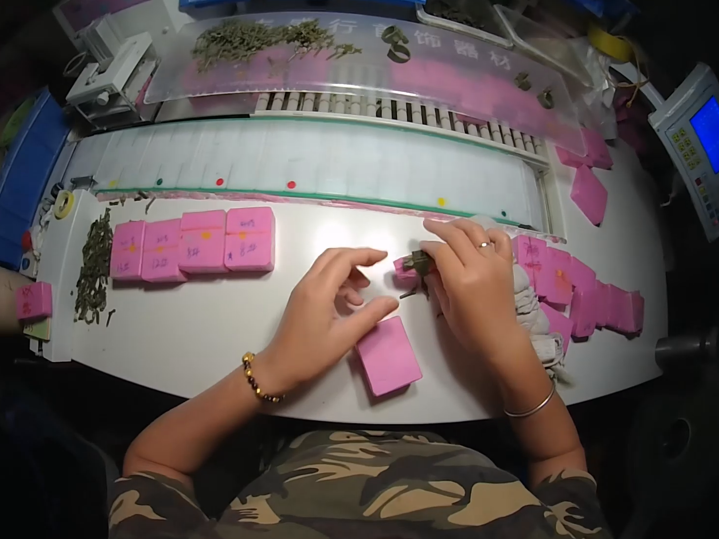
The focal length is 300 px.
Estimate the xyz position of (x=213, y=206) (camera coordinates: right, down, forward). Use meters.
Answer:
(-0.183, -0.081, 0.342)

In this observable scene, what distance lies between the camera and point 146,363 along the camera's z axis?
0.325m

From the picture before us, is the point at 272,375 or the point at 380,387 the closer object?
the point at 272,375

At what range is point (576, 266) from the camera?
14.39 inches

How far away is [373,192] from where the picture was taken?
365 mm

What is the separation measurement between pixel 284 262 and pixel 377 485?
25.5cm

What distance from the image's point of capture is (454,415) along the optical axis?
329mm

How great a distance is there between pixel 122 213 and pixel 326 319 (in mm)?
347

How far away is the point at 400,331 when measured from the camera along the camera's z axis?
0.308 metres

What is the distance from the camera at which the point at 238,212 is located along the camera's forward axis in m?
0.313

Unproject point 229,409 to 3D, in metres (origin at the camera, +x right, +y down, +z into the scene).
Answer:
(-0.110, 0.122, 0.221)

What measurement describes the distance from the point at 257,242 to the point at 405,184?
199 mm

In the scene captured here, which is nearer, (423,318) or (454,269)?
(454,269)

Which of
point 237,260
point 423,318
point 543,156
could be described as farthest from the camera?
point 543,156

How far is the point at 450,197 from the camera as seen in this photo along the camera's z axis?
37.6 centimetres

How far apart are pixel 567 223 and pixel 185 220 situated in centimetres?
55.7

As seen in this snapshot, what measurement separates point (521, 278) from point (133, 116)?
0.624 metres

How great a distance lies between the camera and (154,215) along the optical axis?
0.329 m

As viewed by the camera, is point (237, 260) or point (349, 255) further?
point (237, 260)

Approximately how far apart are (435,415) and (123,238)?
0.448 meters

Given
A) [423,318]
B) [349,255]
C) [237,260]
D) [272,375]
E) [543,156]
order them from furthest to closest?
[543,156]
[423,318]
[237,260]
[349,255]
[272,375]

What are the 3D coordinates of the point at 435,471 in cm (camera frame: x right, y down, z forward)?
(6.8, 16.7, 20.3)

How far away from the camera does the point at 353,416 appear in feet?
1.034
